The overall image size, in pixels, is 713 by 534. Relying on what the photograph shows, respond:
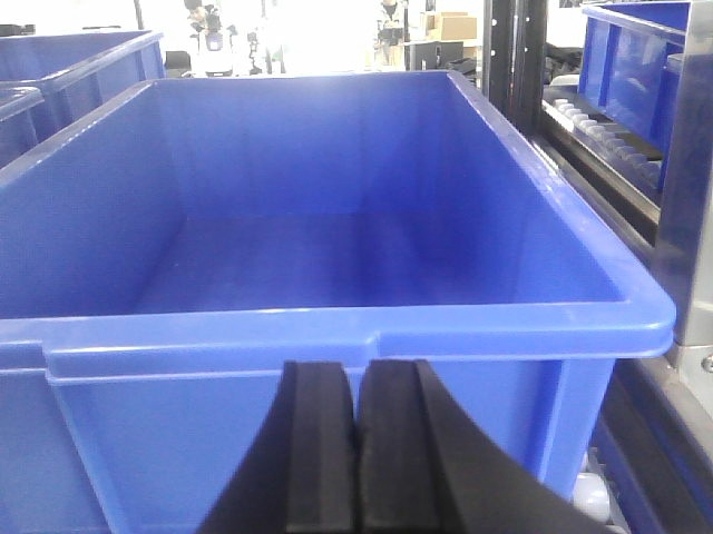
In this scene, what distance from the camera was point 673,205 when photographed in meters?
0.388

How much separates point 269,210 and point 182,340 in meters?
0.480

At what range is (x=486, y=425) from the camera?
247mm

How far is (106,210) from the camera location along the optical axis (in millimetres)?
473

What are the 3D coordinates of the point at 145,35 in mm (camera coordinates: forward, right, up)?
(954, -361, 366)

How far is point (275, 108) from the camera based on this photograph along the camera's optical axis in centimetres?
62.8

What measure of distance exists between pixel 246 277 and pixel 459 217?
0.221 m

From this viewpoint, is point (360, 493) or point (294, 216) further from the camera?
point (294, 216)

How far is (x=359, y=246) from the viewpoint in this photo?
0.606 metres

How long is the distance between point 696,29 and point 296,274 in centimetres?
38.2

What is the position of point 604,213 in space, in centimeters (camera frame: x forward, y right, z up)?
(70.0, 31.0, 4.5)

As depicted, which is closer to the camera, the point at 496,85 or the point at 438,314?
the point at 438,314

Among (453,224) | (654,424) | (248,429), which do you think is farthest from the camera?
(453,224)

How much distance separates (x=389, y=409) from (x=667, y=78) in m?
0.837

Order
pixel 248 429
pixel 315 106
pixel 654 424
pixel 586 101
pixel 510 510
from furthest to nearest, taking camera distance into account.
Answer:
pixel 586 101, pixel 315 106, pixel 654 424, pixel 248 429, pixel 510 510

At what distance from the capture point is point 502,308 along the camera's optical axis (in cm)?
21.6

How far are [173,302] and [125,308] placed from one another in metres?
0.043

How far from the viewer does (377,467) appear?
7.9cm

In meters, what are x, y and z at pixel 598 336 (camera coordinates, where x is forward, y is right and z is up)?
(0.207, 0.090, -0.033)

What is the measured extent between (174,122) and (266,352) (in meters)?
0.486

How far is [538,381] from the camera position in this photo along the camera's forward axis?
0.757 ft

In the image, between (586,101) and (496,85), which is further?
(586,101)

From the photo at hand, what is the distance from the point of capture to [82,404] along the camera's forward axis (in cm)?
23.2
